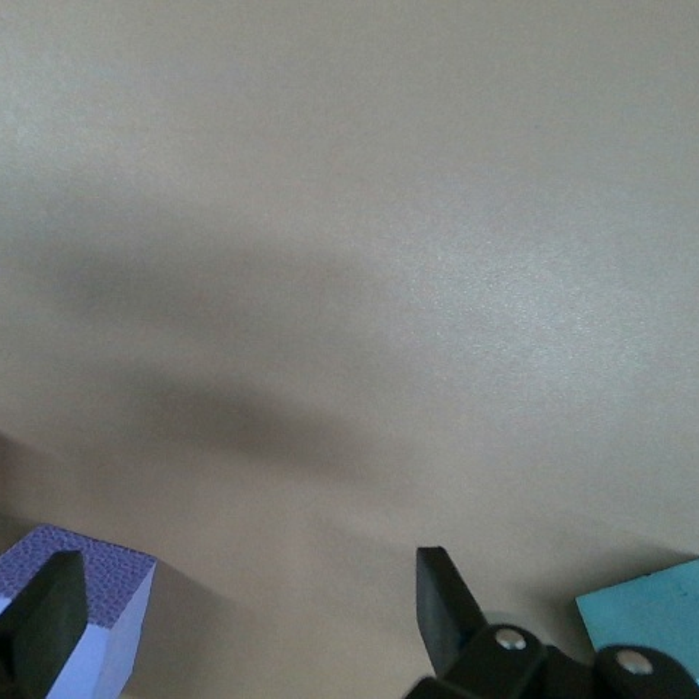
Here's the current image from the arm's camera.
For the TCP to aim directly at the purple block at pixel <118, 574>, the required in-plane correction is 0.062 metres to the left and 0.046 metres down.
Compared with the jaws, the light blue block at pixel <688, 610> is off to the right.
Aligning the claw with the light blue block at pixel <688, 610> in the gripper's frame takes 0.167 metres to the right and 0.047 metres down.
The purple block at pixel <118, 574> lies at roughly 0.244 metres from the camera.
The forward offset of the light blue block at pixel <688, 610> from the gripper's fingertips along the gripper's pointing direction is 0.047 metres.
